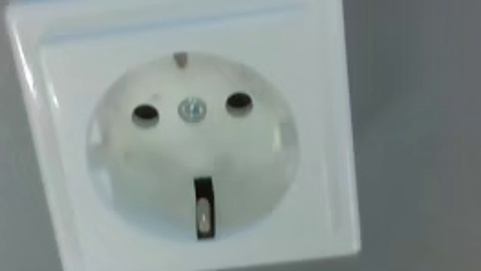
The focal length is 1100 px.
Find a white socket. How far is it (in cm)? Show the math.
Location: (178, 33)
Endpoints: (27, 112), (344, 70)
Span in pixels = sqrt((344 - 27)^2 + (112 - 70)^2) = 320 px
Physical span: about 5.9 cm
Depth = focal length * physical span / span in pixels = 1100 * 5.9 / 320 = 20.3 cm
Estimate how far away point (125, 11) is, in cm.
19.6
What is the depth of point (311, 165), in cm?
21.2
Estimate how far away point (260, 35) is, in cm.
19.9
